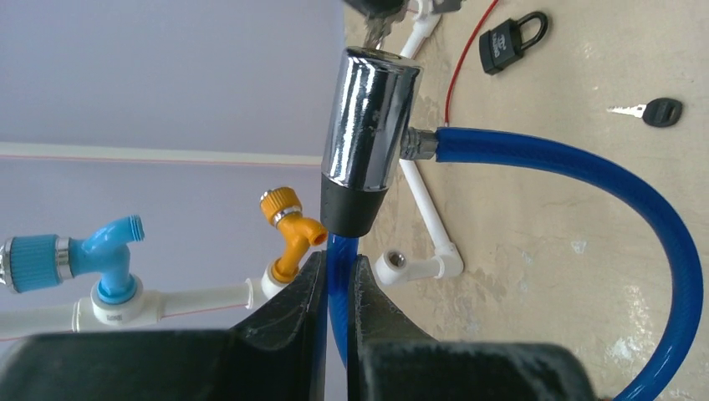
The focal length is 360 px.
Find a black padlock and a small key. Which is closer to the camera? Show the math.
Black padlock: at (503, 48), depth ≈ 45.9 cm
Small key: at (660, 113), depth ≈ 32.8 cm
Compare the depths: 32.8 < 45.9
Closer: small key
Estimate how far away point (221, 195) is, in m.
0.736
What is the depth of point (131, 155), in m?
0.637
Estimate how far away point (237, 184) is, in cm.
75.6
